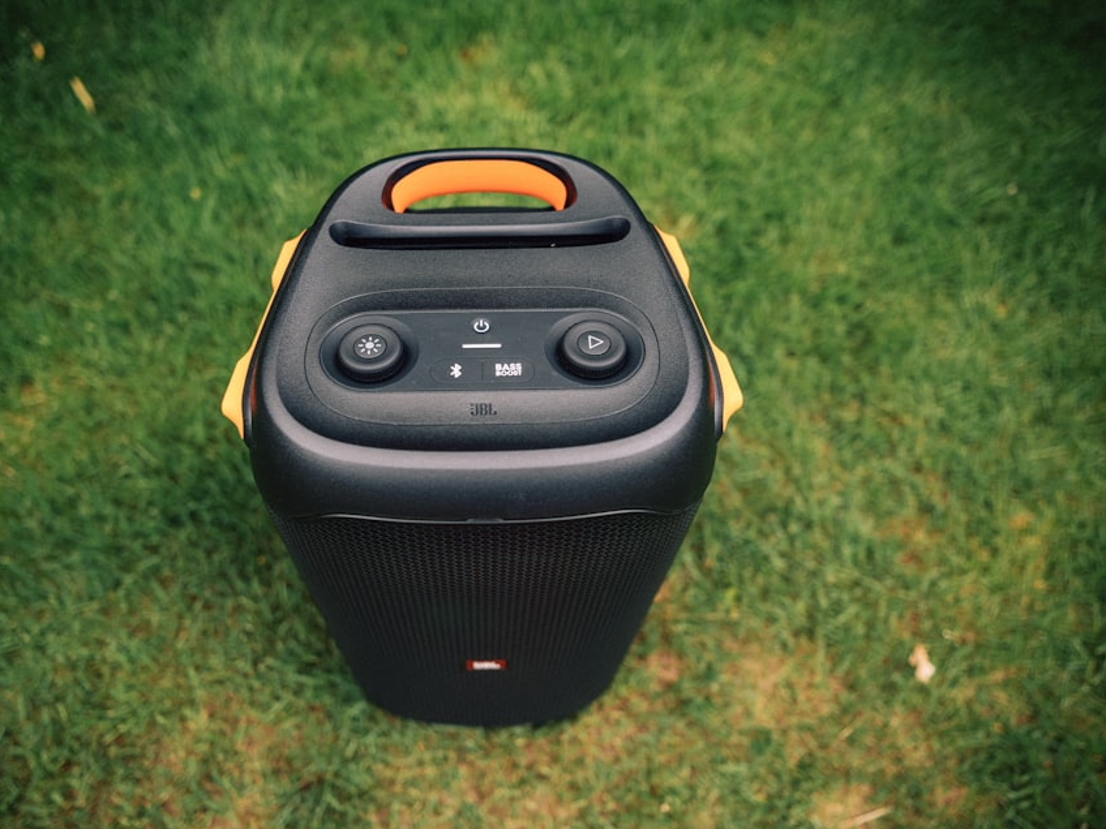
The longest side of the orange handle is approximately 13.7 cm.
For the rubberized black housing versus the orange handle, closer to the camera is the rubberized black housing.
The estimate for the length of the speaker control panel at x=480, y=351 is 21.3 cm.
